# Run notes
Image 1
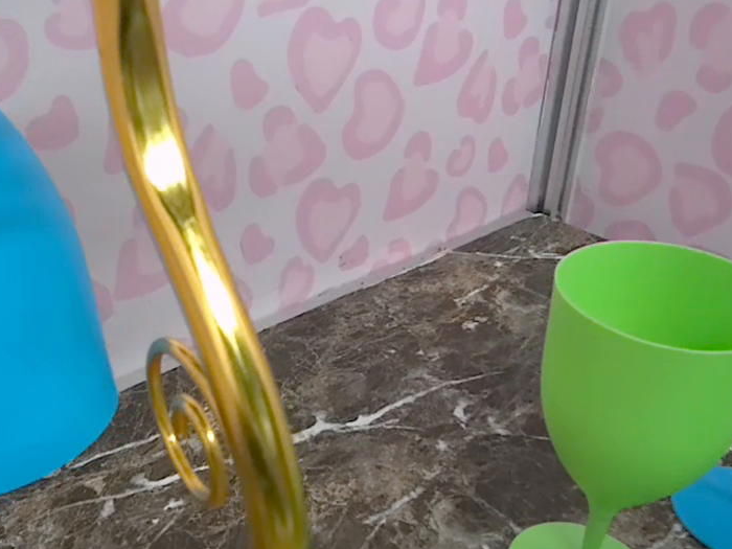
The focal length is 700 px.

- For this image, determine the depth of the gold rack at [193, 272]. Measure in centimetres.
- 8.7 centimeters
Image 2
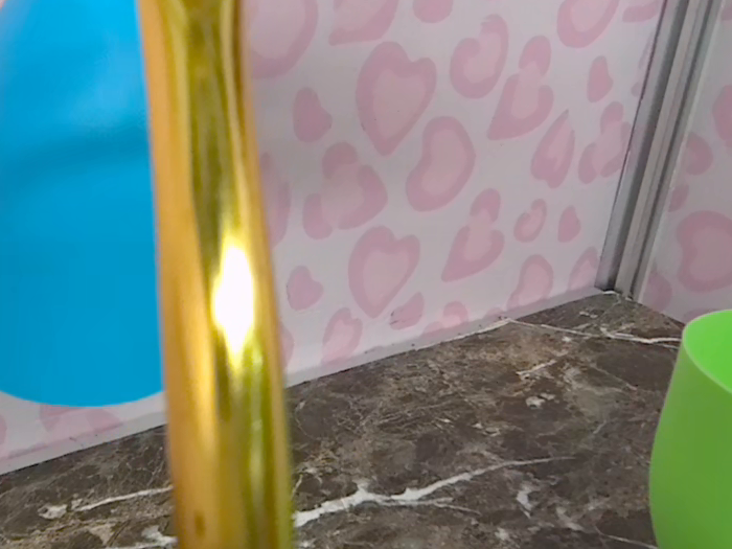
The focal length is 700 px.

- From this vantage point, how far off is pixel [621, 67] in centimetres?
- 69.9 centimeters
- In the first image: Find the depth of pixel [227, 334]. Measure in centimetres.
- 8.7 centimeters
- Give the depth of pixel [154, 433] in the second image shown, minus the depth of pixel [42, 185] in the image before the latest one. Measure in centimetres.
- 29.4 centimeters
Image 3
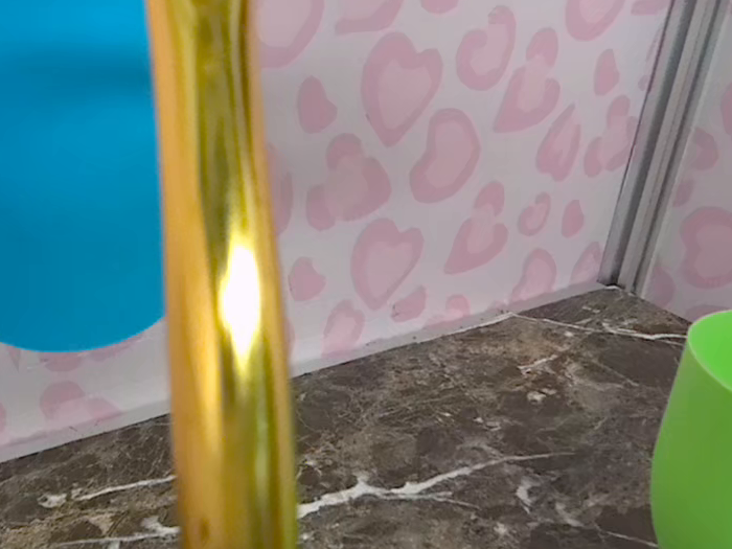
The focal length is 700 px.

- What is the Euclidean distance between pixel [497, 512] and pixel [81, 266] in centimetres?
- 33.4 centimeters
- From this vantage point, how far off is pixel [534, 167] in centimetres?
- 67.2 centimeters
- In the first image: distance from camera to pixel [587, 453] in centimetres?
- 32.2 centimeters
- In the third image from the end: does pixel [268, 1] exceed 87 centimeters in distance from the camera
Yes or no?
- no
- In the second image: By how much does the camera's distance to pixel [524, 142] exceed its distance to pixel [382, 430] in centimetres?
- 16.5 centimeters
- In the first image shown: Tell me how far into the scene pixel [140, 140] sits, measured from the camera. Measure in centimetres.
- 8.6 centimeters
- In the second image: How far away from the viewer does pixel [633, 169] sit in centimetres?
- 74.7 centimeters
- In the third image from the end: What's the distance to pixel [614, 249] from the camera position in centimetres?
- 34.6 centimeters
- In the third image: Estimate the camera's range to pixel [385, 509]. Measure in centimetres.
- 41.5 centimeters
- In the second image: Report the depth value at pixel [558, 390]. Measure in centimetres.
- 55.9 centimeters
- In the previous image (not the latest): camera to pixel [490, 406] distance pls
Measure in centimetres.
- 53.3 centimeters
